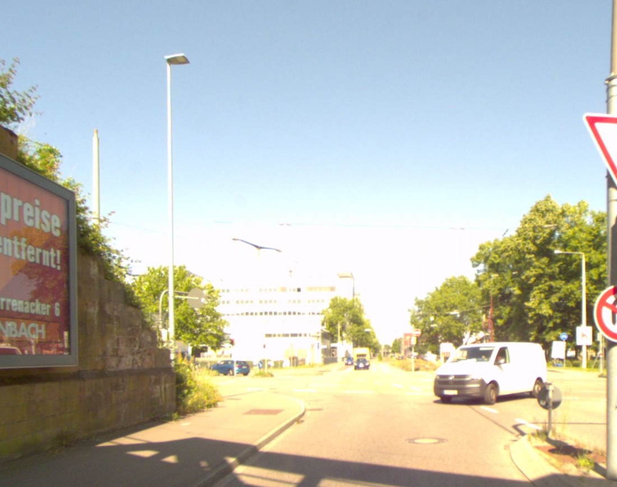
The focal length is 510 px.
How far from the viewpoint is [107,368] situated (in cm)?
1008

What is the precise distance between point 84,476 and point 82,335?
309cm

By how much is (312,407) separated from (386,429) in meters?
5.90

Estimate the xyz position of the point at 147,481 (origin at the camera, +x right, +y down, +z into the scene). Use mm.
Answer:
(-2131, 3066, 6464)

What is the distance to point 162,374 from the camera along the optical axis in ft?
40.2

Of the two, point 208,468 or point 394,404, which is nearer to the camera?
point 208,468

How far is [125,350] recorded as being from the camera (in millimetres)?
10788

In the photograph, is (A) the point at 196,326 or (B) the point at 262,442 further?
(A) the point at 196,326

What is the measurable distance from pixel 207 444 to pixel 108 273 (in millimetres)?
3899

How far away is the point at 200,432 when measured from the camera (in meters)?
10.6

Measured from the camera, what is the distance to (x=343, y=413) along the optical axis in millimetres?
14114

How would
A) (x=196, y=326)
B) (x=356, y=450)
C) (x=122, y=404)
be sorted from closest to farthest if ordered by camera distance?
(x=356, y=450)
(x=122, y=404)
(x=196, y=326)

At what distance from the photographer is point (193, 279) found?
7879cm

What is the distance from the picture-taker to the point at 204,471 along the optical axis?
6935 mm

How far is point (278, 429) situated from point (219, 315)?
70.2 m

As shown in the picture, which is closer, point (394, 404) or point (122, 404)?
point (122, 404)

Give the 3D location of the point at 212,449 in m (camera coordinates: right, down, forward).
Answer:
(-1.70, 3.51, 8.53)

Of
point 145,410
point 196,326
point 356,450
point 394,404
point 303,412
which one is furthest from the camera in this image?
point 196,326

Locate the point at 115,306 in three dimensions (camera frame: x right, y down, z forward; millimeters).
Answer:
(-3789, 1264, 10583)

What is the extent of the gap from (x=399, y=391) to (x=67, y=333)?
16946mm

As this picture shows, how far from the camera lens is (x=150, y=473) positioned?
687 cm

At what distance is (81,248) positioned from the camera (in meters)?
9.35

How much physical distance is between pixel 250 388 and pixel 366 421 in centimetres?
1555
